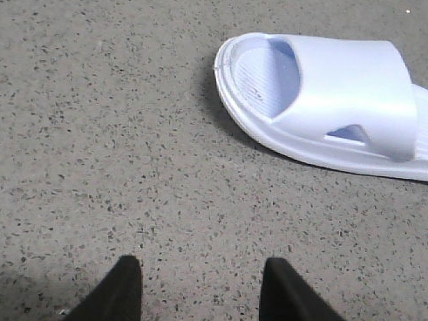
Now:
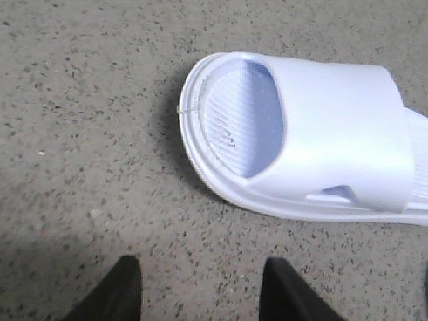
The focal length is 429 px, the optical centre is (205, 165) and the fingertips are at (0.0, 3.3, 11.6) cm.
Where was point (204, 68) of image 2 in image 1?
[233, 40]
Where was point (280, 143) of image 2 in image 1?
[298, 90]
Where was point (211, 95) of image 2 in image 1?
[240, 61]
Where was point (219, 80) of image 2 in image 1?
[246, 52]
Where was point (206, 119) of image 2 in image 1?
[236, 76]
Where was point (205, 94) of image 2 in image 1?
[235, 57]
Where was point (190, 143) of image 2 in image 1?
[224, 89]
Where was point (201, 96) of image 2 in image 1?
[232, 57]
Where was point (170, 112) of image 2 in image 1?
[208, 81]
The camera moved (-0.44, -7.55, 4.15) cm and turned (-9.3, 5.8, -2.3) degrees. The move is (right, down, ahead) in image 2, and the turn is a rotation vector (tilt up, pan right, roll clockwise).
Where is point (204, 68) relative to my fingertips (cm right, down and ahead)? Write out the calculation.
In image 1: (233, 40)
Lens distortion: small
Corrected for the turn = (233, 40) rotated by (9.3, -5.8, 2.3) degrees = (197, -39)
Disparity in y = -39 - 68 = -107 px
Pixels from centre = -39 - 165 = -204 px
Depth = (focal length * move down - pixels from centre * move ahead) / disparity = (429 * (-7.55) - (-204) * 4.15) / (-107) = (-3238.95 - (-846.6)) / (-107) = -2392.35 / (-107) = 22.4 cm
Right of the camera = (x - centre x) * depth / focal length = (204 - 205) * 22.4 / 429 = -0.1 cm
Down from the camera = (y - centre y) * depth / focal length = (68 - 165) * 22.4 / 429 = -5.1 cm
From the fingertips = (right, down, depth) - fingertips = (-0.1, -5.1, 22.4) - (0.0, 3.3, 11.6) = (-0.1, -8.4, 10.8) cm
Between the fingers? no
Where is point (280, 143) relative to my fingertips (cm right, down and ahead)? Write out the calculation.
In image 1: (298, 90)
Lens distortion: small
Corrected for the turn = (298, 90) rotated by (9.3, -5.8, 2.3) degrees = (261, 21)
Disparity in y = 21 - 143 = -122 px
Pixels from centre = 21 - 165 = -144 px
Depth = (focal length * move down - pixels from centre * move ahead) / disparity = (429 * (-7.55) - (-144) * 4.15) / (-122) = (-3238.95 - (-597.6)) / (-122) = -2641.35 / (-122) = 21.7 cm
Right of the camera = (x - centre x) * depth / focal length = (280 - 205) * 21.7 / 429 = 3.8 cm
Down from the camera = (y - centre y) * depth / focal length = (143 - 165) * 21.7 / 429 = -1.1 cm
From the fingertips = (right, down, depth) - fingertips = (3.8, -1.1, 21.7) - (0.0, 3.3, 11.6) = (3.8, -4.4, 10.1) cm
Between the fingers? no
